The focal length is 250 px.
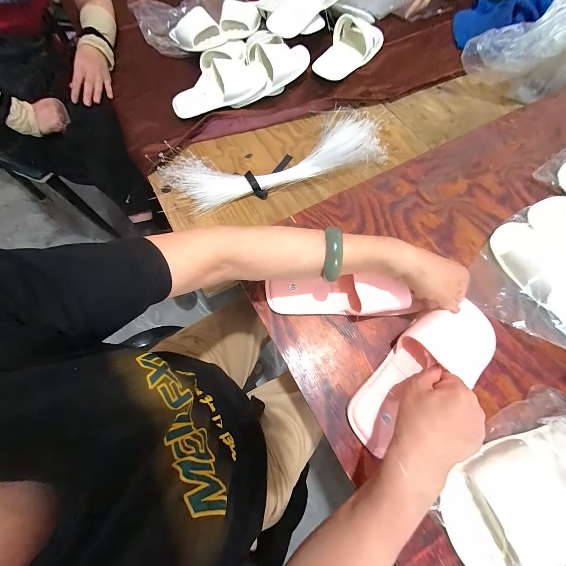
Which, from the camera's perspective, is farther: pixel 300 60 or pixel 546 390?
pixel 300 60

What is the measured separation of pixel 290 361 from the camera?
342mm

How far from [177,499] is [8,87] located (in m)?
1.01

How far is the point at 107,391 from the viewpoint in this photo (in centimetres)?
20.4

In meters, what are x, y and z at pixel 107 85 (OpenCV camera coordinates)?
(-0.429, -0.481, 0.622)

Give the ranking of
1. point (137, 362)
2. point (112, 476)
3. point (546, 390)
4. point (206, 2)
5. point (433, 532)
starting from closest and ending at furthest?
point (112, 476)
point (137, 362)
point (433, 532)
point (546, 390)
point (206, 2)

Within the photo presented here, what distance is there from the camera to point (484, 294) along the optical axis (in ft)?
1.20

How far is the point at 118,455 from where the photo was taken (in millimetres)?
184

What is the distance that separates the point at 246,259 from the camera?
0.28m

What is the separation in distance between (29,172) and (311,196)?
88.0 centimetres

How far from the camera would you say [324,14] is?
66.2 centimetres

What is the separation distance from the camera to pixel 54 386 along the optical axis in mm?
178

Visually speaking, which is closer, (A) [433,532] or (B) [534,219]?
(A) [433,532]

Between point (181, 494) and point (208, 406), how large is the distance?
0.357 feet

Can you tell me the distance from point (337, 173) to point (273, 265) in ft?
1.12

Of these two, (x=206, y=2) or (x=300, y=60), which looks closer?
(x=300, y=60)

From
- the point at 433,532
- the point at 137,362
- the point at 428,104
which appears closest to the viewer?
the point at 137,362

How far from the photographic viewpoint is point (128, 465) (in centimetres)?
18.5

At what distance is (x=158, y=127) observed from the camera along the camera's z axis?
58.4 cm

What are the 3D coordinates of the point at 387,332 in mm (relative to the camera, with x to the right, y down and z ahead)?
(146, 70, 357)

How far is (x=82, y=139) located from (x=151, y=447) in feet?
2.63

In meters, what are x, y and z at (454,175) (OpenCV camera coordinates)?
(0.314, -0.198, 0.468)

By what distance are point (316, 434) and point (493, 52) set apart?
2.908 feet
